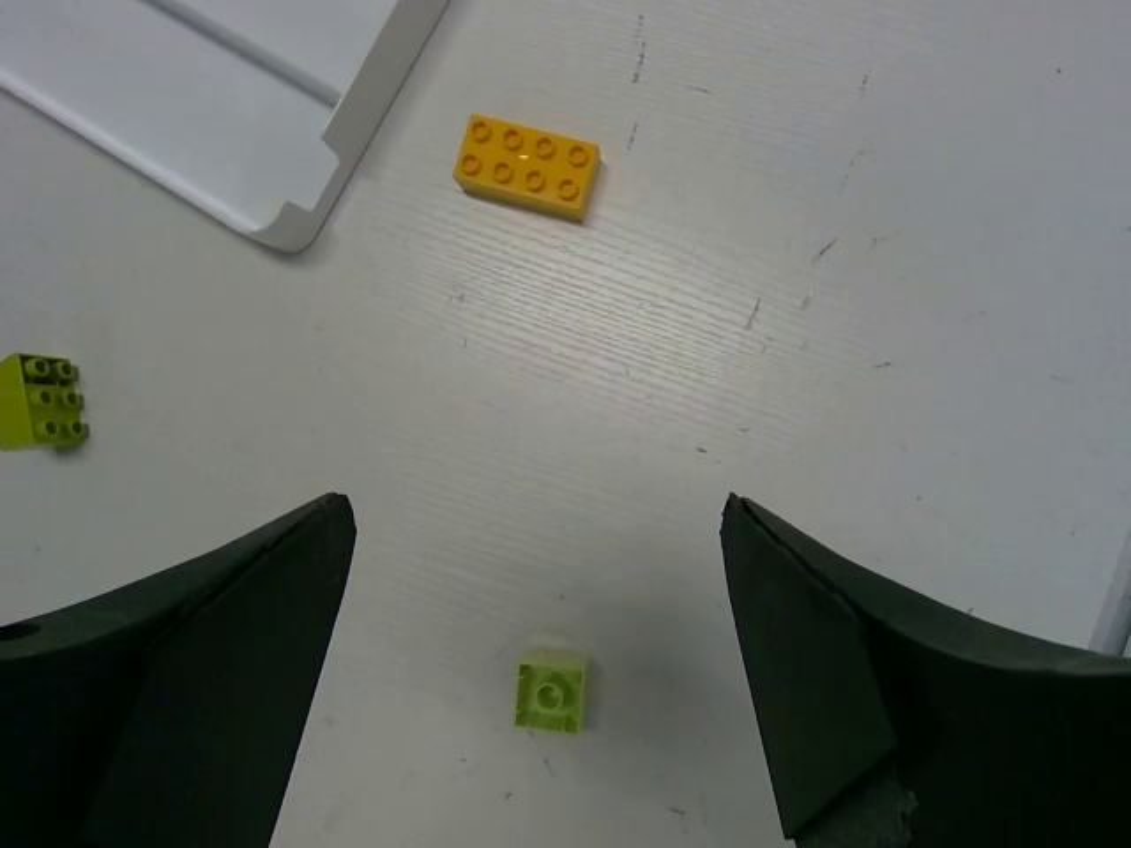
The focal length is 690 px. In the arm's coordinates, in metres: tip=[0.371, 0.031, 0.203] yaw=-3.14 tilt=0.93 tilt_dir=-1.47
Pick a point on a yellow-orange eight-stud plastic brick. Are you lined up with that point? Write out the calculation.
Yellow-orange eight-stud plastic brick: at (532, 168)
Going straight down, the gripper lands at: (604, 484)
Error right in the picture ≈ -0.033 m
Error up in the picture ≈ 0.147 m
Picture right, in the arm's axes = (cos(yaw), sin(yaw)) = (cos(-3.14), sin(-3.14)) = (-1.000, -0.002)
Picture up, in the arm's axes = (-sin(yaw), cos(yaw)) = (0.002, -1.000)
Move = error right × picture right + error up × picture up = -0.033 × (-1.000, -0.002) + 0.147 × (0.002, -1.000) = (0.033, -0.147) m
New position = tip + move = (0.371, 0.031) + (0.033, -0.147) = (0.404, -0.116) m
Length of the move = √(0.033² + (-0.147)²) = 0.151 m
Lined up (within 0.02 m)? 0.151 ≥ 0.02, so no
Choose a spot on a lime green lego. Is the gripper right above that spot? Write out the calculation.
Lime green lego: at (41, 401)
Going straight down, the gripper lands at: (604, 484)
Error right in the picture ≈ -0.285 m
Error up in the picture ≈ 0.038 m
Picture right, in the arm's axes = (cos(yaw), sin(yaw)) = (cos(-3.14), sin(-3.14)) = (-1.000, -0.002)
Picture up, in the arm's axes = (-sin(yaw), cos(yaw)) = (0.002, -1.000)
Move = error right × picture right + error up × picture up = -0.285 × (-1.000, -0.002) + 0.038 × (0.002, -1.000) = (0.285, -0.037) m
New position = tip + move = (0.371, 0.031) + (0.285, -0.037) = (0.656, -0.006) m
Length of the move = √(0.285² + (-0.037)²) = 0.287 m
Lined up (within 0.02 m)? 0.287 ≥ 0.02, so no
